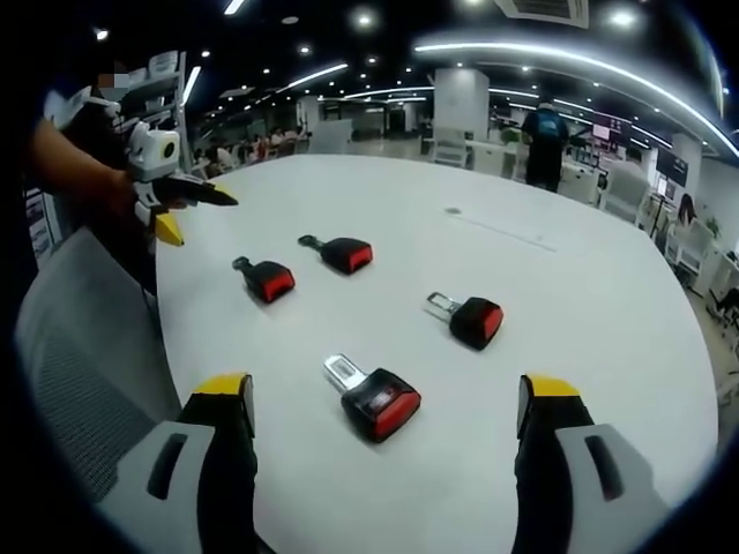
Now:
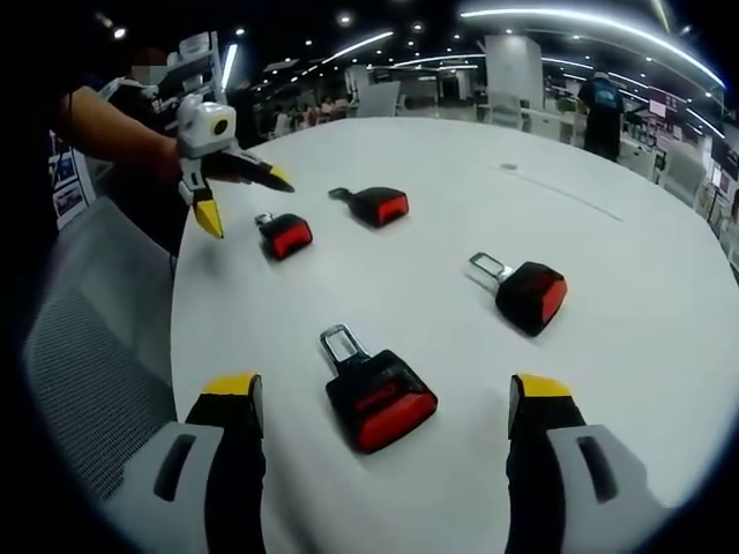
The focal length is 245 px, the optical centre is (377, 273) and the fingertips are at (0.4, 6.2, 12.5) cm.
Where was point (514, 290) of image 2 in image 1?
[463, 318]
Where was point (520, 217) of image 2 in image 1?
[464, 258]
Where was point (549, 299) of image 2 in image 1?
[489, 323]
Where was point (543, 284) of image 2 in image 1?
[484, 312]
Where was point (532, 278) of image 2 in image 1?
[476, 309]
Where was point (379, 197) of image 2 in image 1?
[348, 248]
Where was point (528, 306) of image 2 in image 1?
[474, 328]
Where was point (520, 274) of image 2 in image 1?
[466, 306]
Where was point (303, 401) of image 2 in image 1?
[321, 413]
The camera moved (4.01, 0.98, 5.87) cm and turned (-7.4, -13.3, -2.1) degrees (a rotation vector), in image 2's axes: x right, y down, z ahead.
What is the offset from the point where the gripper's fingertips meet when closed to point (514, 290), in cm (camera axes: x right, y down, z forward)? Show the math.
In image 1: (463, 318)
Lens distortion: too large to triangulate
Depth by eye ≈ 15.8 cm
Right of the camera ≈ 10.0 cm
Down from the camera ≈ 1.3 cm
Offset = (right, down, depth) − fingertips = (10.0, 1.3, 15.8) − (0.4, 6.2, 12.5) = (9.6, -4.9, 3.3) cm
Would the fingertips close on that exact spot? no
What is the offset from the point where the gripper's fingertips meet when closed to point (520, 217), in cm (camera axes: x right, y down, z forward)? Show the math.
In image 1: (464, 258)
Lens distortion: too large to triangulate
Depth by eye ≈ 27.0 cm
Right of the camera ≈ 18.4 cm
Down from the camera ≈ -7.1 cm
Offset = (right, down, depth) − fingertips = (18.4, -7.1, 27.0) − (0.4, 6.2, 12.5) = (18.0, -13.3, 14.5) cm
Would the fingertips close on that exact spot? no
